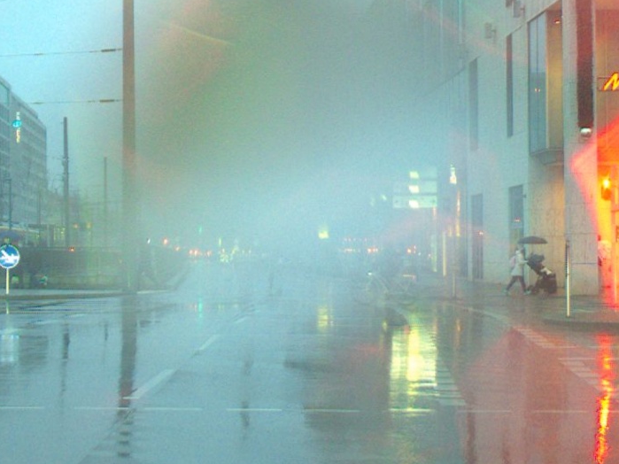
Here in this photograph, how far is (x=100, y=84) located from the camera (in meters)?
39.7

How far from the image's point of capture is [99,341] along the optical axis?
3967 centimetres

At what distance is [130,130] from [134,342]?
6.42 metres

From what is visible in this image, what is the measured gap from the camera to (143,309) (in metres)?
47.3

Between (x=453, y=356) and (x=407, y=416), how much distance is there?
2941mm

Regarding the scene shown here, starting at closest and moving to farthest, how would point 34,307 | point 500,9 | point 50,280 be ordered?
point 34,307 → point 50,280 → point 500,9

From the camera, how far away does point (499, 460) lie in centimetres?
5571

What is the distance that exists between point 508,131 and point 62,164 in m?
21.1

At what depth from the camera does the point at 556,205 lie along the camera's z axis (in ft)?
168

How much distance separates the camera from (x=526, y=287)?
56.6m

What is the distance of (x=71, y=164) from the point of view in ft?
130

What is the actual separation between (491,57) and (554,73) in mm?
8194

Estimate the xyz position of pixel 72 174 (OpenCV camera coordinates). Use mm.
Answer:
(-6548, -1499, 39472)

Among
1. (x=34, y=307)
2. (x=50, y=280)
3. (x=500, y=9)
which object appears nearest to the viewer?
(x=34, y=307)

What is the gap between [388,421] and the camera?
2235 inches

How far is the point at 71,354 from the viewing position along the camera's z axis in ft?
129

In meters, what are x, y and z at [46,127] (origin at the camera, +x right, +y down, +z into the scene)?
(-7.25, -2.75, 39.41)

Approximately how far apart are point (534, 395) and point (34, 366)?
19687 mm

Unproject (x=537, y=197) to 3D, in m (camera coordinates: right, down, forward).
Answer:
(8.18, -1.20, 51.15)

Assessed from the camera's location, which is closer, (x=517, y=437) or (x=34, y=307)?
(x=34, y=307)

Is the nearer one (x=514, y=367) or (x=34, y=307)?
(x=34, y=307)

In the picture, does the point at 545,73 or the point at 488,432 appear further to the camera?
the point at 488,432

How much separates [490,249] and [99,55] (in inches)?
932
